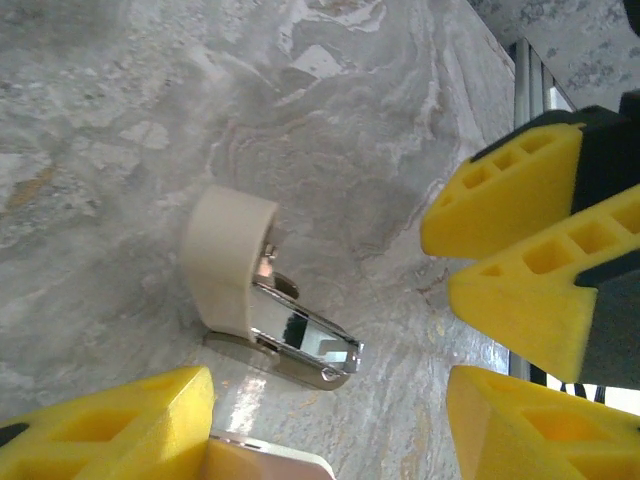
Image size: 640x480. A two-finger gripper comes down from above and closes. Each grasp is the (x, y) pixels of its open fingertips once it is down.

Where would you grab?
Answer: [[208, 341], [265, 244]]

